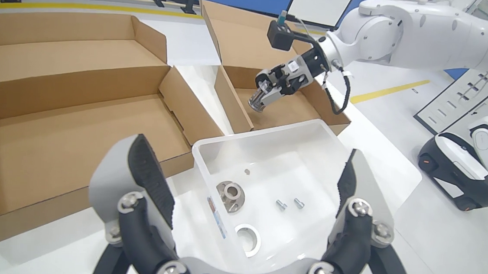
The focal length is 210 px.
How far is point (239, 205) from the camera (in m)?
0.37
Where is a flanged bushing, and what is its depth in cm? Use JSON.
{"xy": [230, 195], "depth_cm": 37.5}
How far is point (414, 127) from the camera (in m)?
2.10
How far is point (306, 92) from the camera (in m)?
0.66
